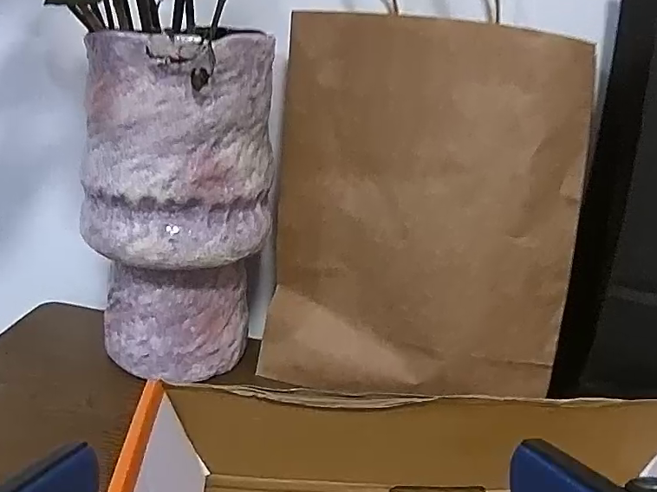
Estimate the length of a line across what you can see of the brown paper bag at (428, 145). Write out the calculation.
Actual size ≈ 20.3 cm
Edge pixels: (283, 131), (584, 161)
Size in the image = √((584 − 283)² + (161 − 131)²) = 302 px
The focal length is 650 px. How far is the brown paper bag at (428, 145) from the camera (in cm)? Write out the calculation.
Depth = focal length × actual size / size in the image = 650 × 20.3 / 302 = 43.7 cm
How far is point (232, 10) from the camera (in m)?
0.454
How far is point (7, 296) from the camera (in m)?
0.607
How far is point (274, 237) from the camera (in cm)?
49.5
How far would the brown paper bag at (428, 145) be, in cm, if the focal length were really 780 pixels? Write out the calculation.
Depth = focal length × actual size / size in the image = 780 × 20.3 / 302 = 52.4 cm
